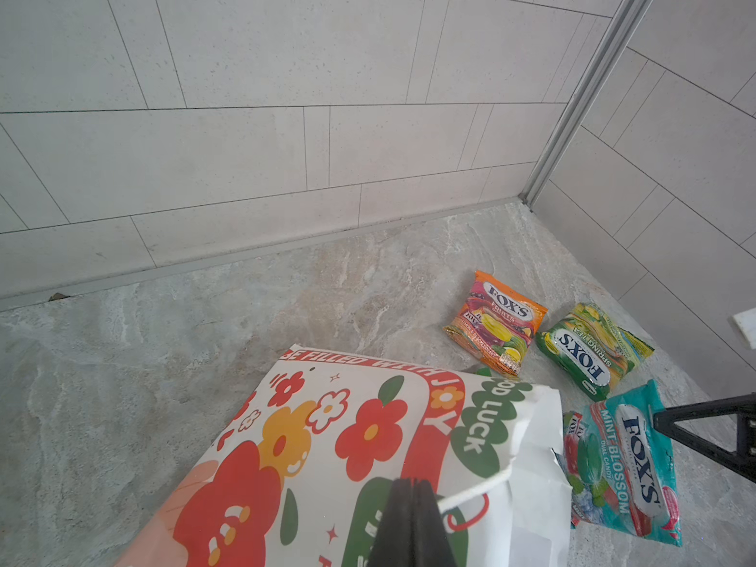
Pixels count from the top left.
If this photo were flipped horizontally, which side would the orange pouch be on, right or left?
Answer:
Left.
Suppose two grippers wait at opposite side edges of the image. Which one, right or left, has the shorter reach to the orange pouch?
Answer:
Right.
